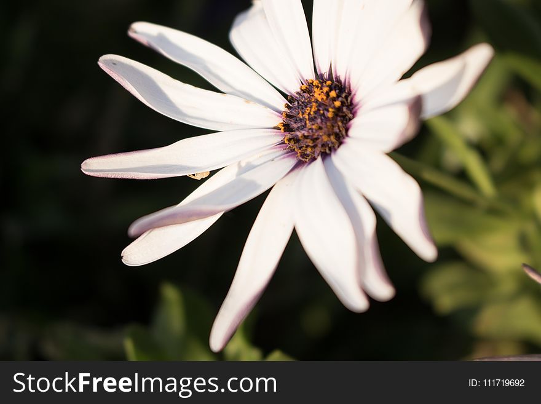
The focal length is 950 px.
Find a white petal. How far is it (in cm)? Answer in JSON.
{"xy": [184, 155], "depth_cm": 13.0}
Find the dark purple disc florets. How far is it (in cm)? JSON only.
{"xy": [316, 118], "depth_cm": 13.4}
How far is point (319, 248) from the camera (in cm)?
11.6
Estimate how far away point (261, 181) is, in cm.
12.7
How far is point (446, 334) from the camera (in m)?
0.18
